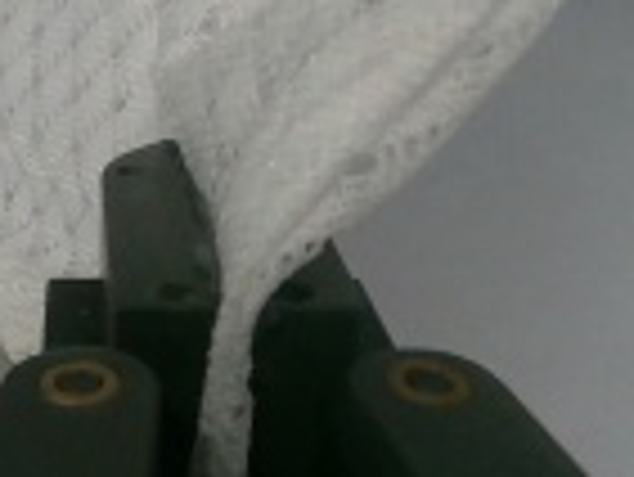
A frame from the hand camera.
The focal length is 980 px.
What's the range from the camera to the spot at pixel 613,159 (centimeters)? 13.6
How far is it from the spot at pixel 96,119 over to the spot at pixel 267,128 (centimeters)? 6.2
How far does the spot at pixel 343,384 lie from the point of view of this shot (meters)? 0.075
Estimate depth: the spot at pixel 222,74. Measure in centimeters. 12.3
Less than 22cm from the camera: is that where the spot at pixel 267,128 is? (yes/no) yes
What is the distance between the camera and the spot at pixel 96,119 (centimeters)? 15.8
